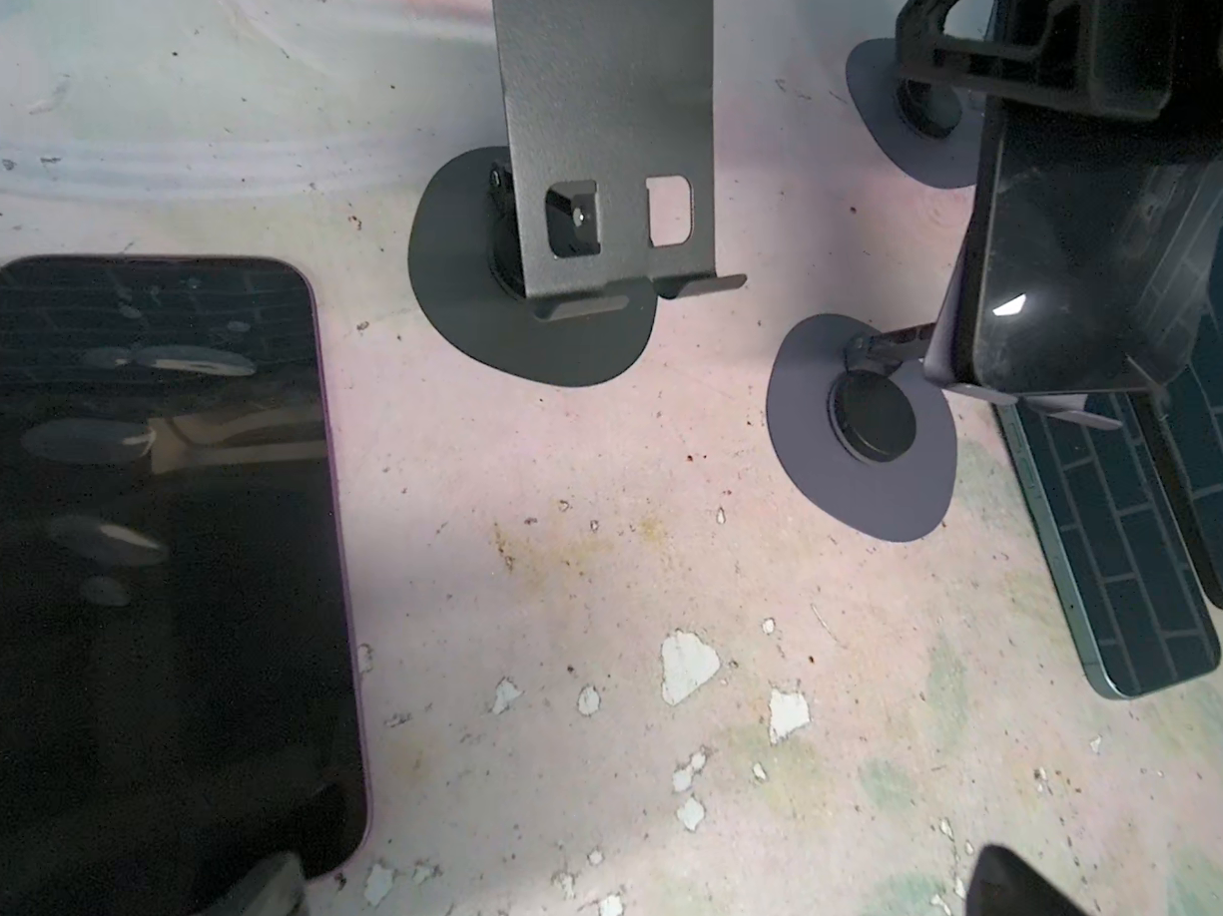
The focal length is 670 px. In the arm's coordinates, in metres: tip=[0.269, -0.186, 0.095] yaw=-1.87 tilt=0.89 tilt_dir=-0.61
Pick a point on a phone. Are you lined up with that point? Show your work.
Phone: pixel (169, 687)
Where the gripper would land if lowered straight down: (502, 834)
Offset right in the picture ≈ -0.077 m
Offset up in the picture ≈ 0.031 m
Picture right, in the arm's axes = (cos(yaw), sin(yaw)) = (cos(-1.87), sin(-1.87)) = (-0.295, -0.956)
Picture up, in the arm's axes = (-sin(yaw), cos(yaw)) = (0.956, -0.295)
Move = offset right · picture right + offset up · picture up = -0.077 · (-0.295, -0.956) + 0.031 · (0.956, -0.295) = (0.052, 0.064) m
Goal = tip + move = (0.269, -0.186) + (0.052, 0.064) = (0.321, -0.122) m
Length of the move = √(0.052² + 0.064²) = 0.082 m
Lined up (within 0.02 m)? 0.082 ≥ 0.02, so no
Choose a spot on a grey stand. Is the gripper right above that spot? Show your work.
Grey stand: pixel (601, 9)
Where the gripper would land if lowered straight down: (502, 834)
Offset right in the picture ≈ -0.005 m (measured in the arm's xy plane; from this camera angle, the point appears right of the landing spot)
Offset up in the picture ≈ 0.166 m
Picture right, in the arm's axes = (cos(yaw), sin(yaw)) = (cos(-1.87), sin(-1.87)) = (-0.295, -0.956)
Picture up, in the arm's axes = (-sin(yaw), cos(yaw)) = (0.956, -0.295)
Move = offset right · picture right + offset up · picture up = -0.005 · (-0.295, -0.956) + 0.166 · (0.956, -0.295) = (0.160, -0.044) m
Goal = tip + move = (0.269, -0.186) + (0.160, -0.044) = (0.429, -0.230) m
Length of the move = √(0.160² + (-0.044)²) = 0.166 m
Lined up (within 0.02 m)? 0.166 ≥ 0.02, so no
